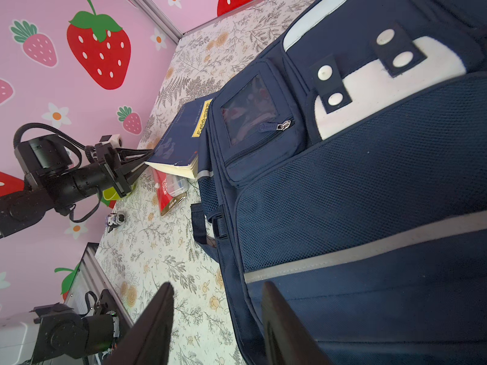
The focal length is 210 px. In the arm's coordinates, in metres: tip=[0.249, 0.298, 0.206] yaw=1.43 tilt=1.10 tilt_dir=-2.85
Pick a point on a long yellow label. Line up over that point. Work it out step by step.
Long yellow label: pixel (195, 133)
Where the gripper would land: (299, 291)
Offset right in the picture ≈ -0.167 m
Offset up in the picture ≈ 0.261 m
Picture right, in the arm's axes = (cos(yaw), sin(yaw)) = (cos(1.43), sin(1.43)) = (0.140, 0.990)
Picture up, in the arm's axes = (-sin(yaw), cos(yaw)) = (-0.990, 0.140)
Move = offset right × picture right + offset up × picture up = -0.167 × (0.140, 0.990) + 0.261 × (-0.990, 0.140) = (-0.282, -0.129) m
New position = tip + move = (0.249, 0.298) + (-0.282, -0.129) = (-0.033, 0.169) m
Length of the move = √((-0.282)² + (-0.129)²) = 0.310 m
Lined up before the move (within 0.02 m)? 0.310 ≥ 0.02, so no
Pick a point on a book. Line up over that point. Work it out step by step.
Book: pixel (175, 158)
Where the gripper would land: (299, 291)
Offset right in the picture ≈ -0.204 m
Offset up in the picture ≈ 0.212 m
Picture right, in the arm's axes = (cos(yaw), sin(yaw)) = (cos(1.43), sin(1.43)) = (0.140, 0.990)
Picture up, in the arm's axes = (-sin(yaw), cos(yaw)) = (-0.990, 0.140)
Move = offset right × picture right + offset up × picture up = -0.204 × (0.140, 0.990) + 0.212 × (-0.990, 0.140) = (-0.238, -0.172) m
New position = tip + move = (0.249, 0.298) + (-0.238, -0.172) = (0.011, 0.126) m
Length of the move = √((-0.238)² + (-0.172)²) = 0.294 m
Lined up before the move (within 0.02 m)? 0.294 ≥ 0.02, so no
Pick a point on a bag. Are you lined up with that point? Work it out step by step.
Bag: pixel (355, 154)
Where the gripper would land: (299, 291)
Offset right in the picture ≈ 0.069 m
Offset up in the picture ≈ 0.101 m
Picture right, in the arm's axes = (cos(yaw), sin(yaw)) = (cos(1.43), sin(1.43)) = (0.140, 0.990)
Picture up, in the arm's axes = (-sin(yaw), cos(yaw)) = (-0.990, 0.140)
Move = offset right × picture right + offset up × picture up = 0.069 × (0.140, 0.990) + 0.101 × (-0.990, 0.140) = (-0.090, 0.082) m
New position = tip + move = (0.249, 0.298) + (-0.090, 0.082) = (0.159, 0.380) m
Length of the move = √((-0.090)² + 0.082²) = 0.122 m
Lined up (within 0.02 m)? 0.122 ≥ 0.02, so no
